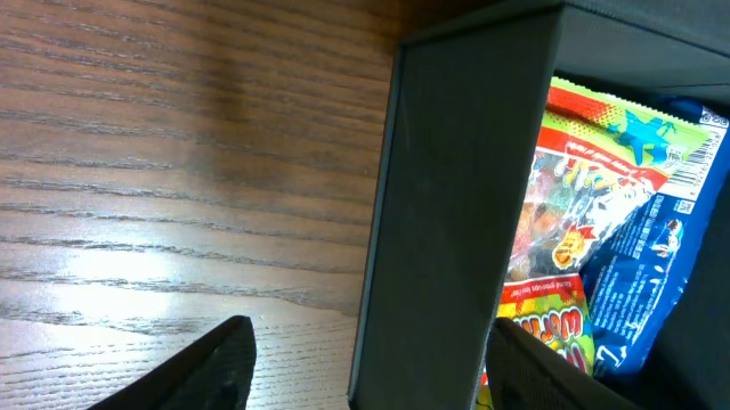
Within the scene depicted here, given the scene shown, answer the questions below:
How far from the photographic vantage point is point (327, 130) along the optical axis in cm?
15.1

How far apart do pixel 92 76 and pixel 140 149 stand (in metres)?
0.026

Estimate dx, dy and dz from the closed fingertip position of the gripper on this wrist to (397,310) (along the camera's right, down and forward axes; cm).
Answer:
(1.2, 0.9, 5.6)

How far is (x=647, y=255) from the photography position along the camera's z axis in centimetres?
19.5

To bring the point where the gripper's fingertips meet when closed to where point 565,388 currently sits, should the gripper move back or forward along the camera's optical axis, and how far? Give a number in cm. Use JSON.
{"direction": "back", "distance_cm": 3.5}

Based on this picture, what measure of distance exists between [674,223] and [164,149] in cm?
23.9

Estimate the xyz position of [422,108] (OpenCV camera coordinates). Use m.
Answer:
(0.019, -0.036, 0.137)

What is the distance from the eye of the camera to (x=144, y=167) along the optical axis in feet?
0.431

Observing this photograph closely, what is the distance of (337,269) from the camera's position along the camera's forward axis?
0.171 meters

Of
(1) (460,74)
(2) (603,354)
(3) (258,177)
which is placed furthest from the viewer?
(2) (603,354)

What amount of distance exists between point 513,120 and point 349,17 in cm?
8.2

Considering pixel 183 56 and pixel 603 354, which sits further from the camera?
pixel 603 354

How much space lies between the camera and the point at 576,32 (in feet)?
0.322

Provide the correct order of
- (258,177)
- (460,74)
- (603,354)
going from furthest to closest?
1. (603,354)
2. (258,177)
3. (460,74)

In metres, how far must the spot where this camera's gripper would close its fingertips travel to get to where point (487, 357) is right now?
0.032

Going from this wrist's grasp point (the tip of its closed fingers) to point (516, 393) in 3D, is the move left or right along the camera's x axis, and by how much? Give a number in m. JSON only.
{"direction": "right", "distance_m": 0.032}

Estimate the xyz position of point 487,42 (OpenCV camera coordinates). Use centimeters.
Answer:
(3.3, -4.6, 10.5)

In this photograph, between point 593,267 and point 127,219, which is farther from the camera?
point 593,267

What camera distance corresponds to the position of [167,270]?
0.144m

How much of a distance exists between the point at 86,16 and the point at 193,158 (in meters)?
0.053

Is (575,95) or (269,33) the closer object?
(269,33)

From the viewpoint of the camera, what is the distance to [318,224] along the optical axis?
16.1cm

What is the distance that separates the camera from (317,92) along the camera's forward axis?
0.145 meters

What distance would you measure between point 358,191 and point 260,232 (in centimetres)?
4.5

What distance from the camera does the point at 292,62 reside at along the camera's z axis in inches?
5.47

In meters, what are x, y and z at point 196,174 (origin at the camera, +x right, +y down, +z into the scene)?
(-0.065, -0.011, 0.138)

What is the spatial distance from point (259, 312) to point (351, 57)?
115mm
